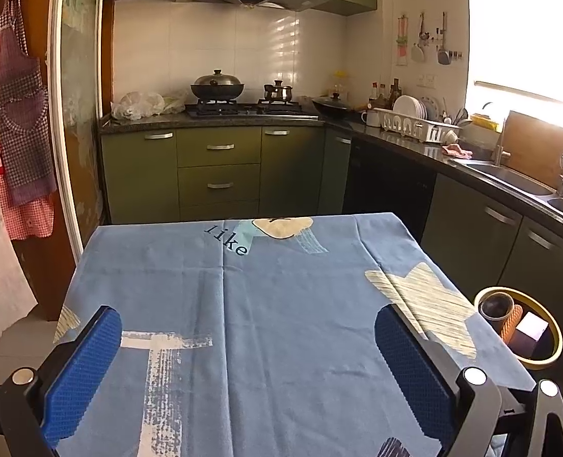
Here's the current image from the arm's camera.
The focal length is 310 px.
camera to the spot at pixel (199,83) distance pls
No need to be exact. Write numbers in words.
One hundred fifty-nine centimetres
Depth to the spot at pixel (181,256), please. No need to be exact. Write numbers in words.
Forty-nine centimetres
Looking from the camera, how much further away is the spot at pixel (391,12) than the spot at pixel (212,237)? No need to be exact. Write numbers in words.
One hundred eleven centimetres
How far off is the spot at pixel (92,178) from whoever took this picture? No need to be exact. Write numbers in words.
One hundred twenty-eight centimetres
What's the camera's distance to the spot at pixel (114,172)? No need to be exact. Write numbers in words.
One hundred forty-four centimetres
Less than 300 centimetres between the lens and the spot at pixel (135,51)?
Yes
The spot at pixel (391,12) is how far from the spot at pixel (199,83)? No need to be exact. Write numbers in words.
One hundred thirty-seven centimetres
